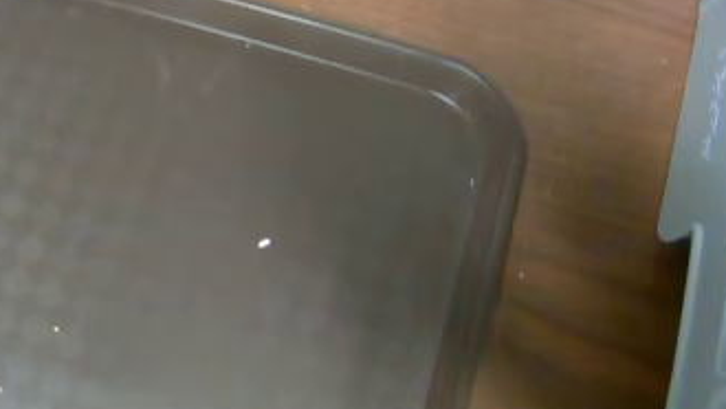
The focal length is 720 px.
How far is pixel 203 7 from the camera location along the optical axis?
0.362m

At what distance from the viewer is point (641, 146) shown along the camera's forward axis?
379 mm

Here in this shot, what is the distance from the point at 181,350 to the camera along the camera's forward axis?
0.988 ft

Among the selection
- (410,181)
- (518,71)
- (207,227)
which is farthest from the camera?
(518,71)

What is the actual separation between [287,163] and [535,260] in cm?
12.3

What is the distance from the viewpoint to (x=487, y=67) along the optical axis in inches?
15.10

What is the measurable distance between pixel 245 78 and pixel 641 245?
20.3cm

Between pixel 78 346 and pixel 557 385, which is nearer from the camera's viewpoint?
pixel 78 346

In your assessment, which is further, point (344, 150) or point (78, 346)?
point (344, 150)

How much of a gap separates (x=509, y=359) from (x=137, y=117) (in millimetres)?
206

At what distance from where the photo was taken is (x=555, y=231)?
35.4 cm

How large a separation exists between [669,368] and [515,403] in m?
0.071

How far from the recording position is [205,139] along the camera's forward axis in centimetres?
34.0

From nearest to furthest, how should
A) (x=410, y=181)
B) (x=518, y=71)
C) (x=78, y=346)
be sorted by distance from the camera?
(x=78, y=346) < (x=410, y=181) < (x=518, y=71)

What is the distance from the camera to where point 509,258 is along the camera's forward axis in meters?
0.346

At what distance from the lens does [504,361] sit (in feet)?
1.072

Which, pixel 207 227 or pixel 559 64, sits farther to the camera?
pixel 559 64

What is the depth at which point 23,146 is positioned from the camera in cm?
32.4

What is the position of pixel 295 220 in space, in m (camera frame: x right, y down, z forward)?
(-0.032, 0.008, 0.332)

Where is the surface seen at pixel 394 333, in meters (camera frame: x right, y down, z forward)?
(0.013, 0.057, 0.320)

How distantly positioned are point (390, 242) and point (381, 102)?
7.3 centimetres

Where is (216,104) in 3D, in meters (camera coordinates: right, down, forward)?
(-0.073, -0.050, 0.348)

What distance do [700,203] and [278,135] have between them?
0.186m
